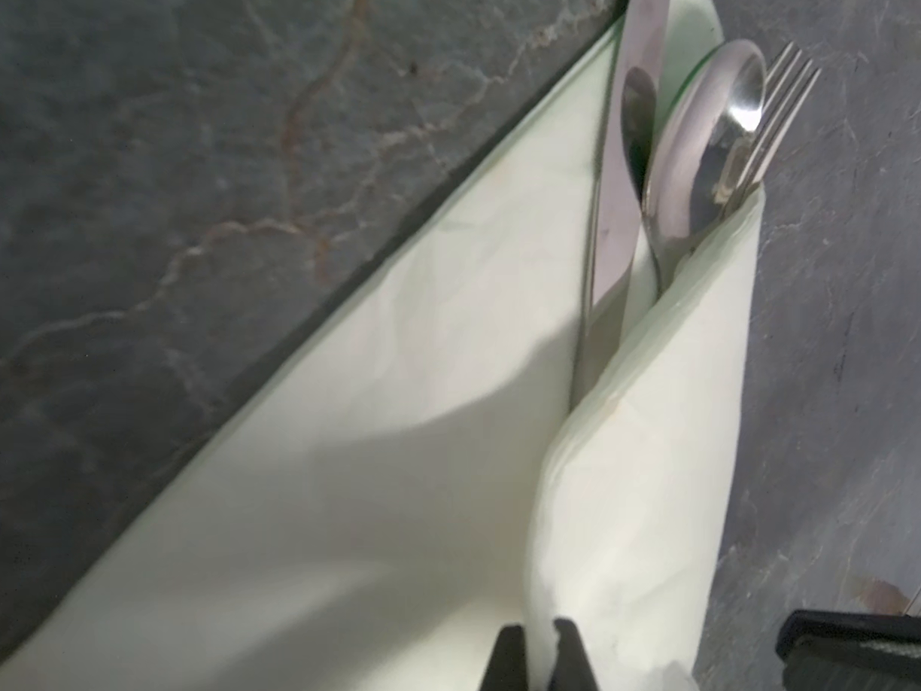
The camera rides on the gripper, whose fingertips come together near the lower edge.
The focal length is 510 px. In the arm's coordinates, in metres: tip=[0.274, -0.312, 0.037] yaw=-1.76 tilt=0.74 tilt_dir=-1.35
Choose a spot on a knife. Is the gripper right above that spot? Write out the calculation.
Knife: at (644, 77)
Going straight down, the gripper lands at: (470, 612)
Offset right in the image: about 0.046 m
Offset up in the image: about 0.106 m
Image right, in the arm's axes = (cos(yaw), sin(yaw)) = (cos(-1.76), sin(-1.76)) = (-0.188, -0.982)
Image up, in the arm's axes = (-sin(yaw), cos(yaw)) = (0.982, -0.188)
Move = offset right * image right + offset up * image up = 0.046 * (-0.188, -0.982) + 0.106 * (0.982, -0.188) = (0.095, -0.065) m
Goal = tip + move = (0.274, -0.312) + (0.095, -0.065) = (0.369, -0.377) m
Length of the move = sqrt(0.095^2 + (-0.065)^2) = 0.115 m
Lined up (within 0.02 m)? 0.115 >= 0.02, so no
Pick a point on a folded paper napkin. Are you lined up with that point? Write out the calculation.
Folded paper napkin: at (343, 506)
Going straight down, the gripper lands at: (470, 612)
Offset right in the image: about -0.025 m
Offset up in the image: about 0.030 m
Image right, in the arm's axes = (cos(yaw), sin(yaw)) = (cos(-1.76), sin(-1.76)) = (-0.188, -0.982)
Image up, in the arm's axes = (-sin(yaw), cos(yaw)) = (0.982, -0.188)
Move = offset right * image right + offset up * image up = -0.025 * (-0.188, -0.982) + 0.030 * (0.982, -0.188) = (0.034, 0.019) m
Goal = tip + move = (0.274, -0.312) + (0.034, 0.019) = (0.308, -0.293) m
Length of the move = sqrt(0.034^2 + 0.019^2) = 0.039 m
Lined up (within 0.02 m)? 0.039 >= 0.02, so no
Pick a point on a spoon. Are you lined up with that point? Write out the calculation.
Spoon: at (703, 147)
Going straight down, the gripper lands at: (470, 612)
Offset right in the image: about 0.051 m
Offset up in the image: about 0.090 m
Image right, in the arm's axes = (cos(yaw), sin(yaw)) = (cos(-1.76), sin(-1.76)) = (-0.188, -0.982)
Image up, in the arm's axes = (-sin(yaw), cos(yaw)) = (0.982, -0.188)
Move = offset right * image right + offset up * image up = 0.051 * (-0.188, -0.982) + 0.090 * (0.982, -0.188) = (0.079, -0.067) m
Goal = tip + move = (0.274, -0.312) + (0.079, -0.067) = (0.353, -0.379) m
Length of the move = sqrt(0.079^2 + (-0.067)^2) = 0.104 m
Lined up (within 0.02 m)? 0.104 >= 0.02, so no
